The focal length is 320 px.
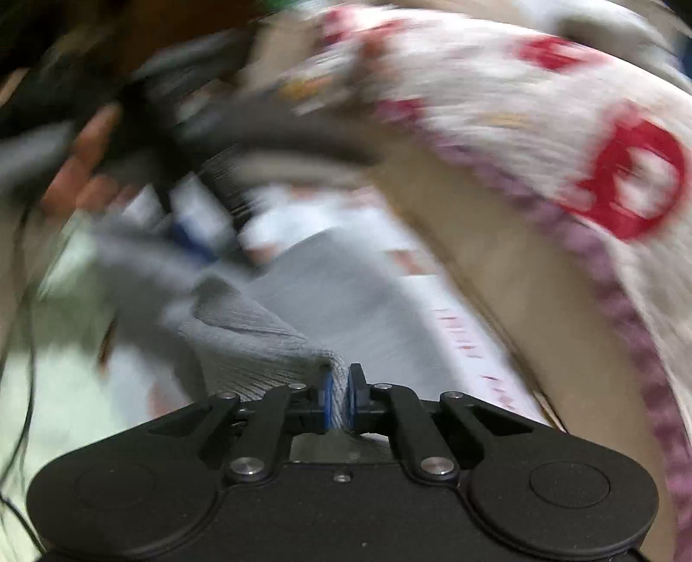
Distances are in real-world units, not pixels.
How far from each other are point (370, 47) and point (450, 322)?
76.8cm

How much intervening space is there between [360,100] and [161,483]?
3.372 ft

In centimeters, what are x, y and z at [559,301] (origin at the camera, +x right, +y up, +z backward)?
(33.9, -0.7, -41.1)

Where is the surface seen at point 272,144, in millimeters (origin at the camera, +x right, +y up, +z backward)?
(-118, 265, -501)

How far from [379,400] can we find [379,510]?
51mm

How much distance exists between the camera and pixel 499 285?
0.512 metres

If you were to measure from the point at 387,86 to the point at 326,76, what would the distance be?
0.181 metres

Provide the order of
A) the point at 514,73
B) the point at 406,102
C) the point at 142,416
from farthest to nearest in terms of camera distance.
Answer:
the point at 406,102
the point at 514,73
the point at 142,416

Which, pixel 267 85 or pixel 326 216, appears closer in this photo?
pixel 326 216

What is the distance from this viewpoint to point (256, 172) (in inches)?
21.17

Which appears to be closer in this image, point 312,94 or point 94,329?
point 94,329

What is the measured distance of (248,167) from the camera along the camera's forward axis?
0.521 meters

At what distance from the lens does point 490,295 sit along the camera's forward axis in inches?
20.84

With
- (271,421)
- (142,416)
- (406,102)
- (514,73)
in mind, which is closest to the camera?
(271,421)

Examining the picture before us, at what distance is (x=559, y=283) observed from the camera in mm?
410

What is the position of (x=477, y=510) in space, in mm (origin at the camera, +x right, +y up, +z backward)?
(24, -37, -42)

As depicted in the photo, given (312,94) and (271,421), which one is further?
(312,94)

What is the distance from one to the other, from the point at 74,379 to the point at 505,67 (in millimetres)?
797

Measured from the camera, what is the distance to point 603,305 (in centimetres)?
32.8

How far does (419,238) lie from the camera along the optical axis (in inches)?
25.09

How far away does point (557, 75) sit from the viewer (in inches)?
14.17

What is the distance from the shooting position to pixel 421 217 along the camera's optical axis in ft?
2.227

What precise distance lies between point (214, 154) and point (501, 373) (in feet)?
1.503
